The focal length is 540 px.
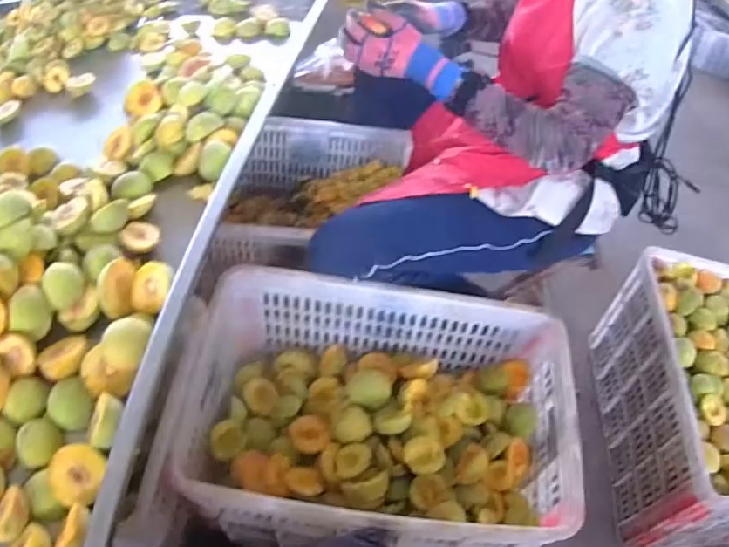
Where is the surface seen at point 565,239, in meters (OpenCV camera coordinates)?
(0.325, -0.060, 0.831)

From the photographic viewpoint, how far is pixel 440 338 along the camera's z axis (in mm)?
861

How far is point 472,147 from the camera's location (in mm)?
862

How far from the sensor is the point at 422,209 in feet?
2.777

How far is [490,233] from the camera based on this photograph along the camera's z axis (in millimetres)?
814

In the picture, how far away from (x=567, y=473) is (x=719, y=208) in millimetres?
1907

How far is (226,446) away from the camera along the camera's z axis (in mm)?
739

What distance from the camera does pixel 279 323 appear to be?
88.8 cm

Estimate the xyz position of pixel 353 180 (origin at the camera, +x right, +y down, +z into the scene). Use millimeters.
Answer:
(-23, -201, 1157)

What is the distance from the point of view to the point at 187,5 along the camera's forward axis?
4.361ft

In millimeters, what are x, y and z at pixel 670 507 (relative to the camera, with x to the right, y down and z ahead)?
(500, 364, 706)

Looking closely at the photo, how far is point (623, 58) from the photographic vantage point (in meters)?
0.577

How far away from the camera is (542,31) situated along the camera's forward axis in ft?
2.296

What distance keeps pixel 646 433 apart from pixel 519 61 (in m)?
0.664

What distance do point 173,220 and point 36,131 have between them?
0.487m

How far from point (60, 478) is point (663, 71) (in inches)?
32.58
